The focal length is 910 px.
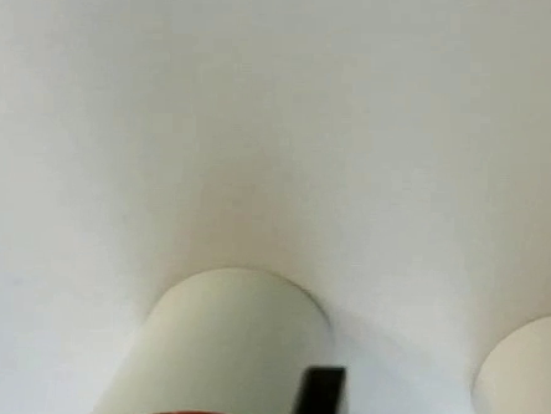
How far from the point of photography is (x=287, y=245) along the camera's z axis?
335 mm

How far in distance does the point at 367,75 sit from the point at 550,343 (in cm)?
11.5

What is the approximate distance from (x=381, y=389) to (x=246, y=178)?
0.328 feet

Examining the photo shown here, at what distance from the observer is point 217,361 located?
26.8cm

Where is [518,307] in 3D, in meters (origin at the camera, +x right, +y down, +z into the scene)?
(0.092, 0.038, 0.337)

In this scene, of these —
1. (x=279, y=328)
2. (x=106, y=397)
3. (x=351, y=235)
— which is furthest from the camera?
(x=351, y=235)

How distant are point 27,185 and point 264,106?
87mm

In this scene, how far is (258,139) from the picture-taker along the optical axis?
32.2cm

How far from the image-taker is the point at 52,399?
0.365 m

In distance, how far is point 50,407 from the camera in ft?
1.204

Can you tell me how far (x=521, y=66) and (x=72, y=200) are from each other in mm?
162

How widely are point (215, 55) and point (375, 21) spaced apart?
0.176 feet

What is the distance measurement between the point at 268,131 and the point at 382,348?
0.311ft

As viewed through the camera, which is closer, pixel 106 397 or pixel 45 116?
pixel 106 397

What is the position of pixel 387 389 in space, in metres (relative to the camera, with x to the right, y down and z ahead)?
(0.044, 0.072, 0.354)

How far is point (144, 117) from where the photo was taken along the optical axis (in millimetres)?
322

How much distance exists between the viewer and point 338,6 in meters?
0.304

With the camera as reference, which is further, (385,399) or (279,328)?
(385,399)

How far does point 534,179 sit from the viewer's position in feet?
1.044

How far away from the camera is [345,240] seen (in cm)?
33.2

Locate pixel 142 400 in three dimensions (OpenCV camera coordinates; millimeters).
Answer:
(-35, 52, 249)

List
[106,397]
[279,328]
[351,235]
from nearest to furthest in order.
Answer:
[106,397] → [279,328] → [351,235]

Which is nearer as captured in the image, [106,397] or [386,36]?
[106,397]
